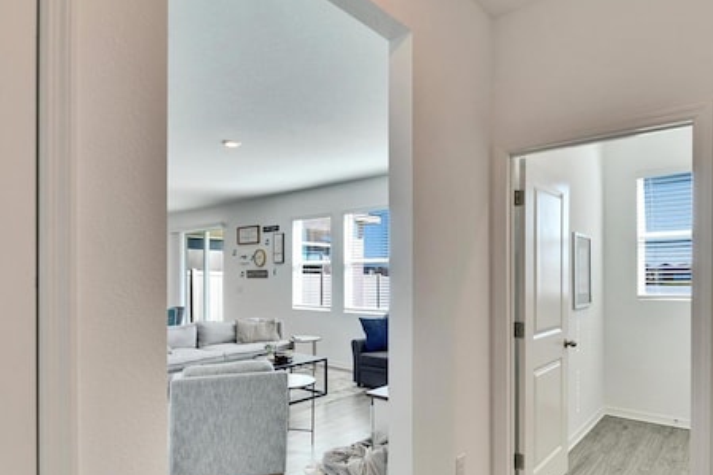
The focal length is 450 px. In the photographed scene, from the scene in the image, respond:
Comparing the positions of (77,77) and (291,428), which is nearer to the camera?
(77,77)

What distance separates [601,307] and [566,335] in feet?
5.10

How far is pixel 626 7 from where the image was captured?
210cm

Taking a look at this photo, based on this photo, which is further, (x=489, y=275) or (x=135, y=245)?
(x=489, y=275)

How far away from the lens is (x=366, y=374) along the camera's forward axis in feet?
16.5

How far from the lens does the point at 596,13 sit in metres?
2.18

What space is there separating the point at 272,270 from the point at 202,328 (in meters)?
1.89

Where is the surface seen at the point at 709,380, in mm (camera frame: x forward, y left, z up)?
(1731, -1436, -584)

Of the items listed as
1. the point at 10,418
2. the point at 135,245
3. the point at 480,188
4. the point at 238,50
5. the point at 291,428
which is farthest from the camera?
the point at 291,428

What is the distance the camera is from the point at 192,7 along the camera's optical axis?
7.59 feet

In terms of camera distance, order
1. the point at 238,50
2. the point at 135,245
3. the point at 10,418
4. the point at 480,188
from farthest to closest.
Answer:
the point at 238,50
the point at 480,188
the point at 135,245
the point at 10,418

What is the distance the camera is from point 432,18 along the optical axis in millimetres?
2012

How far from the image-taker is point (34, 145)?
0.87 m

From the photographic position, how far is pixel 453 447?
197cm

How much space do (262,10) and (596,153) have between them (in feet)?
10.3

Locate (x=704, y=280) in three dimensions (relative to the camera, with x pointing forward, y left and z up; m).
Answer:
(1.78, -1.42, -0.18)

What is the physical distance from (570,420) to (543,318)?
134 cm

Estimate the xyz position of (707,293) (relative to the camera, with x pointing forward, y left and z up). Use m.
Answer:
(1.76, -1.43, -0.23)

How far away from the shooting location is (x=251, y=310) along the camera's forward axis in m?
7.65

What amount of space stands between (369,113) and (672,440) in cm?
357

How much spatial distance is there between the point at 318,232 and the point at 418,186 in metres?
5.07

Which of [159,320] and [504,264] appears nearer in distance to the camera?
[159,320]

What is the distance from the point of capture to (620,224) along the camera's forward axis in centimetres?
415
